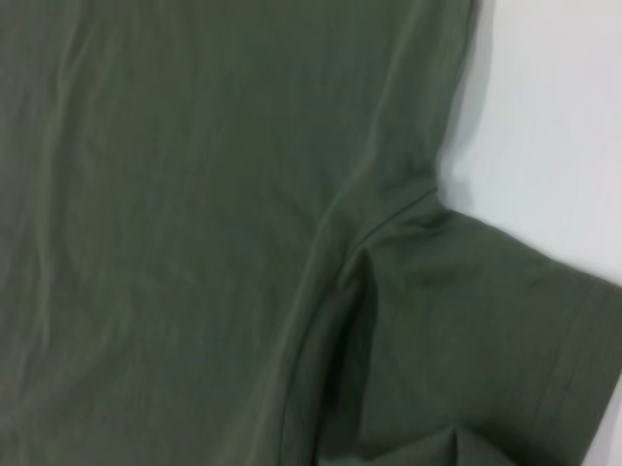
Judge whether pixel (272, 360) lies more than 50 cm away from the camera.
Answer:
No.
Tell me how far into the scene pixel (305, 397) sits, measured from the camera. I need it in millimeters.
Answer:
246 mm.
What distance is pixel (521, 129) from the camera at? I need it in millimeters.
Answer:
245 mm.
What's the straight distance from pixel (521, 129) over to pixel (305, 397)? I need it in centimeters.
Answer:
14.3 cm.
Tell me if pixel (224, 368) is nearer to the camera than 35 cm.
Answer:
Yes.
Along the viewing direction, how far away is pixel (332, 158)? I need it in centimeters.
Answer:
27.4 cm.
